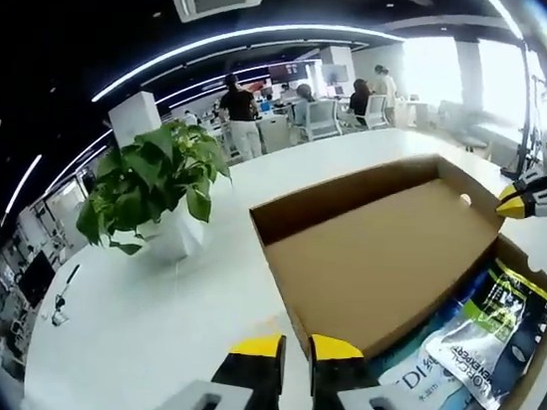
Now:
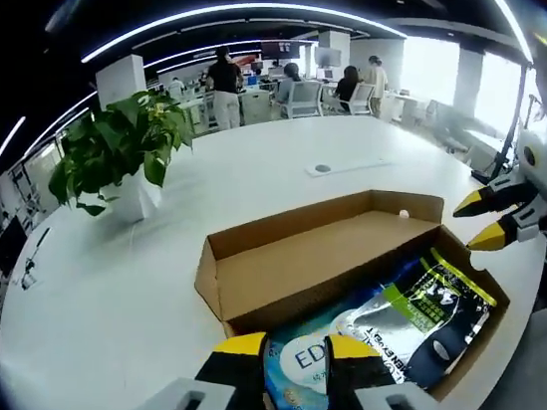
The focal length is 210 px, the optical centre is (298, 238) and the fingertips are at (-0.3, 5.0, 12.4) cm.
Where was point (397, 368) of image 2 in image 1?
[484, 379]
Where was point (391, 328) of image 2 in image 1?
[474, 343]
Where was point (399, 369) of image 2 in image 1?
[485, 379]
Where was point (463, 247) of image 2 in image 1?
[521, 252]
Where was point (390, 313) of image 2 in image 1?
[471, 329]
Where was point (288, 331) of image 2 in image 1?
[382, 363]
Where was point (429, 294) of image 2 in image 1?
[501, 303]
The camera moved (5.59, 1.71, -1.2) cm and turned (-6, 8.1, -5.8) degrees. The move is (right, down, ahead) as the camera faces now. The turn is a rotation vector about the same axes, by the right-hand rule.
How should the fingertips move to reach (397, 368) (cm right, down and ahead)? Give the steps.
In image 1: (484, 379)
Lens distortion: too large to triangulate
Depth ~ 15.5 cm
Right of the camera ~ 9.4 cm
Down from the camera ~ 12.3 cm
Offset = (right, down, depth) - fingertips = (9.4, 12.3, 15.5) - (-0.3, 5.0, 12.4) = (9.7, 7.3, 3.1) cm
Between the fingers? no
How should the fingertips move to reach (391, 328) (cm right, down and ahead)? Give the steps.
In image 1: (474, 343)
Lens distortion: too large to triangulate
Depth ~ 18.7 cm
Right of the camera ~ 9.6 cm
Down from the camera ~ 9.3 cm
Offset = (right, down, depth) - fingertips = (9.6, 9.3, 18.7) - (-0.3, 5.0, 12.4) = (9.9, 4.3, 6.3) cm
Between the fingers? no
